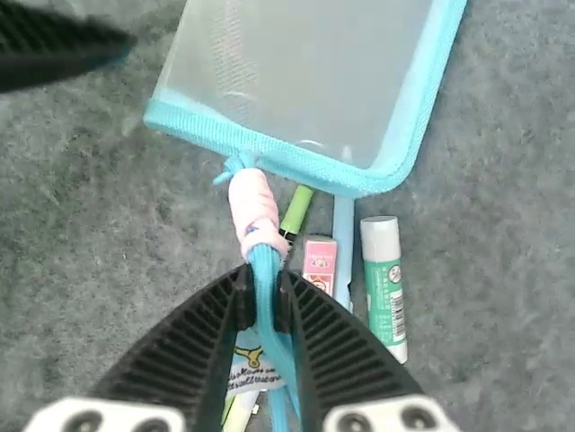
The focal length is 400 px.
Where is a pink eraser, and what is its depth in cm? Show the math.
Position in the image: (320, 247)
Edges: (304, 264), (335, 266)
Span in pixels = sqrt((335 - 304)**2 + (266 - 264)**2) = 31 px
True span ~ 1.7 cm
Depth = focal length * true span / span in pixels = 400 * 1.7 / 31 = 21.9 cm
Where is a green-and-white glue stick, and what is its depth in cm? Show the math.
Position in the image: (380, 231)
Edges: (366, 292), (401, 288)
Span in pixels = sqrt((401 - 366)**2 + (292 - 288)**2) = 35 px
True span ~ 1.9 cm
Depth = focal length * true span / span in pixels = 400 * 1.9 / 35 = 21.7 cm
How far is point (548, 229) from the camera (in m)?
0.24
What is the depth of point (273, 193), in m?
0.22
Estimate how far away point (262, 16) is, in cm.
20.9
